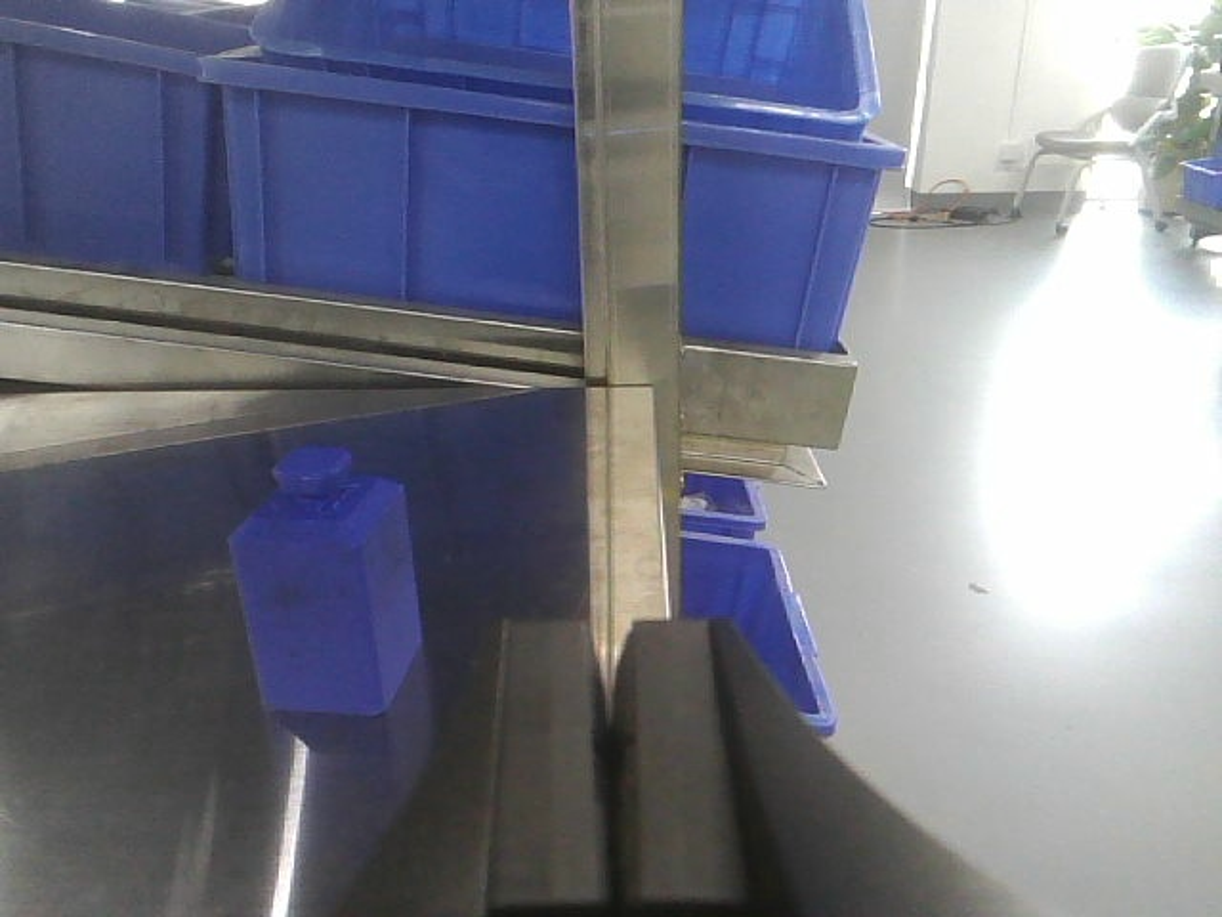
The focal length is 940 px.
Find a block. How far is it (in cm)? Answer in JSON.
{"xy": [329, 583], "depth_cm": 30.3}
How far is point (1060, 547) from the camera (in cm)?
173.1
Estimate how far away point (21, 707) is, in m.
0.333
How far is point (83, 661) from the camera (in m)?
0.356
